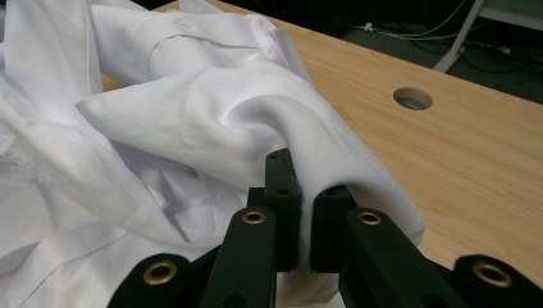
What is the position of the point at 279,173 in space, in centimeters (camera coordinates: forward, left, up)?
(8.6, -0.3, -0.6)

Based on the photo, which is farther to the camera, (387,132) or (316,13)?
(316,13)

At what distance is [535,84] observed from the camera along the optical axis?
1.41 meters

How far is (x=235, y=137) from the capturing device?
109 mm

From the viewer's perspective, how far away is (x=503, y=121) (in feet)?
1.10

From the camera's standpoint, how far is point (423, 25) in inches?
68.42

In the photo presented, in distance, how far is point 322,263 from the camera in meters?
0.08

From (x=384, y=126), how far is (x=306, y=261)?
11.47 inches

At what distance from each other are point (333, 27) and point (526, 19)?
35.90 inches

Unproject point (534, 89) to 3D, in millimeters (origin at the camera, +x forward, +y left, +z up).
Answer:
(1382, -1316, 322)

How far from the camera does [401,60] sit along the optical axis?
432 millimetres

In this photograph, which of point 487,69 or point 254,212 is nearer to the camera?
point 254,212

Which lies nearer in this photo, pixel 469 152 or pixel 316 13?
pixel 469 152

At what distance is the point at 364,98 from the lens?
374 millimetres

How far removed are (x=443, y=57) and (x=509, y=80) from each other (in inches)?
13.15

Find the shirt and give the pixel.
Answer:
(211, 122)

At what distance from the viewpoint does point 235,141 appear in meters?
0.11

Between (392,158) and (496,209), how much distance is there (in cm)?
10.1
